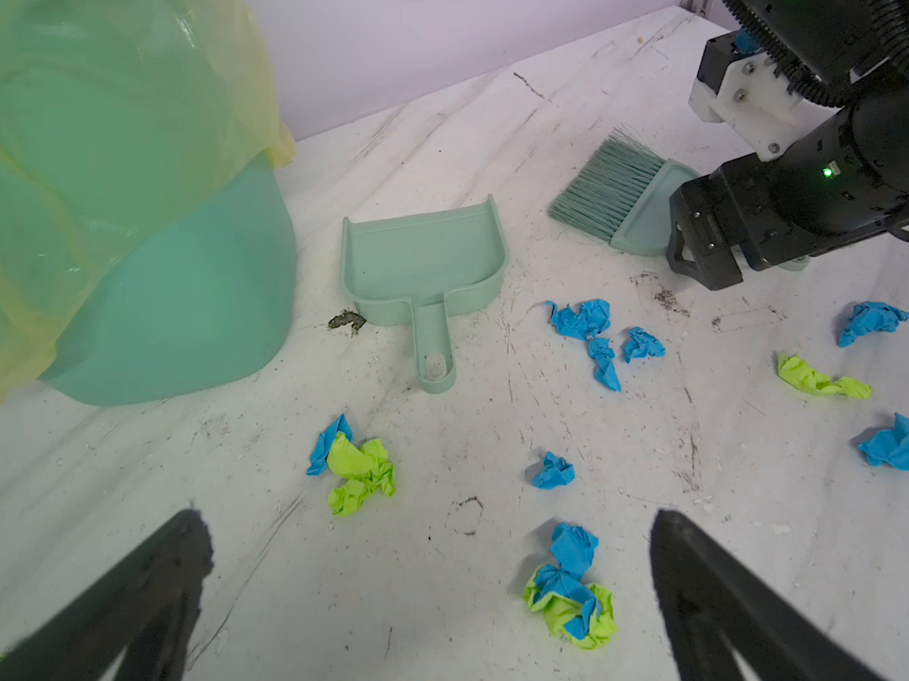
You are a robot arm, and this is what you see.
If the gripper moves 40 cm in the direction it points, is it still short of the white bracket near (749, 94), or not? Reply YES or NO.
NO.

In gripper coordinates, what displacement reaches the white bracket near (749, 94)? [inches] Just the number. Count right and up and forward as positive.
(8.3, 2.4, 9.7)

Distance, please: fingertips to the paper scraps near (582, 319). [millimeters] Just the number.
265

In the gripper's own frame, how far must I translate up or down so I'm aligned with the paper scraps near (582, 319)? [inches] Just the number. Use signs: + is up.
-3.3

